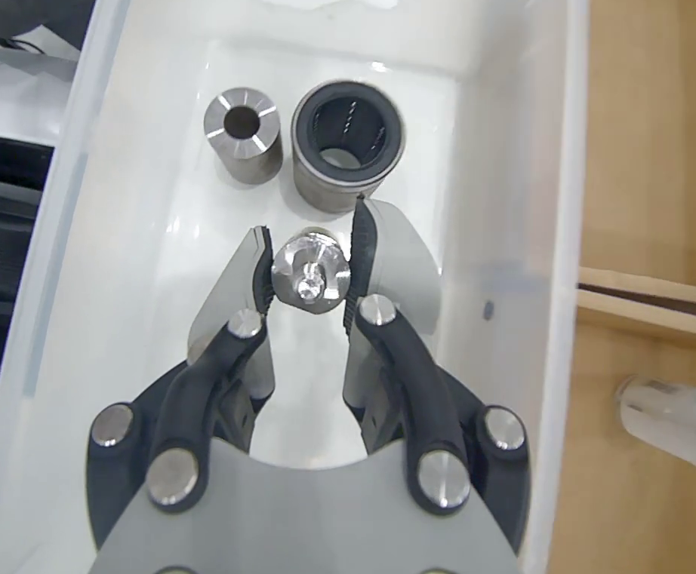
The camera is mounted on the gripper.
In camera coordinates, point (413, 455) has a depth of 7 centimeters.
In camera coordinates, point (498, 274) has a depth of 18 centimeters.
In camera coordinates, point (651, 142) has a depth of 24 centimeters.
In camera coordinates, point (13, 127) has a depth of 40 centimeters.
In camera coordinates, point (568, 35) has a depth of 14 centimeters.
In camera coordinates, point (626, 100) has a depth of 24 centimeters.
